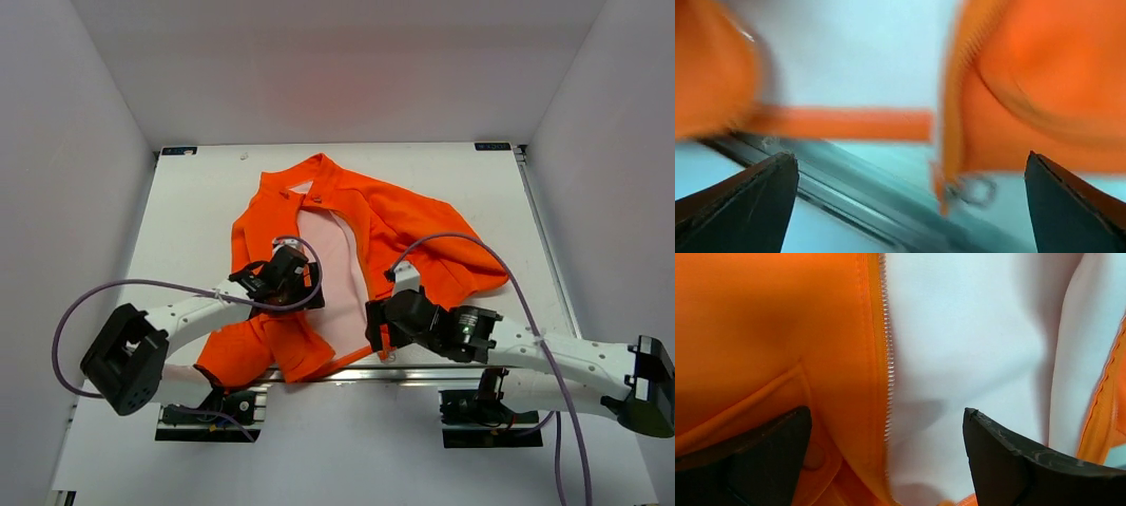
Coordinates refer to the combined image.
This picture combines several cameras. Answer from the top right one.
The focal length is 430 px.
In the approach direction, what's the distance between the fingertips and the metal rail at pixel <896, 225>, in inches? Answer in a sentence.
Counting only the direction the gripper points, the metal rail at pixel <896, 225> is ahead of the jaw tips by 1.3 inches.
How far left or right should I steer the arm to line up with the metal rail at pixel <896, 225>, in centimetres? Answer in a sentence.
Measured left/right from the fingertips, the metal rail at pixel <896, 225> sits 1.3 centimetres to the left.
